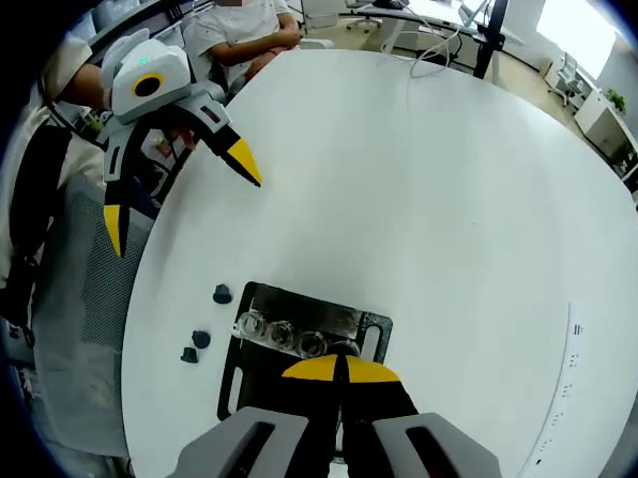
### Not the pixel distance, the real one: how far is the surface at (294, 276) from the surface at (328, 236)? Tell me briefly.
The real-world distance between the surface at (294, 276) and the surface at (328, 236) is approximately 4.9 cm.

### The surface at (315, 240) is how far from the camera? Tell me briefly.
The surface at (315, 240) lies at roughly 21.9 cm from the camera.

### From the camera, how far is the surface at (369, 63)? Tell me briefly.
The surface at (369, 63) appears at a camera distance of 34.6 cm.

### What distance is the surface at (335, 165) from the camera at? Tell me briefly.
The camera is separated from the surface at (335, 165) by 25.0 cm.

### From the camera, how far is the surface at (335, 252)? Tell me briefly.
Along the camera's viewing axis, the surface at (335, 252) is 21.1 cm out.

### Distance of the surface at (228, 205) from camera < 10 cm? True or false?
False.

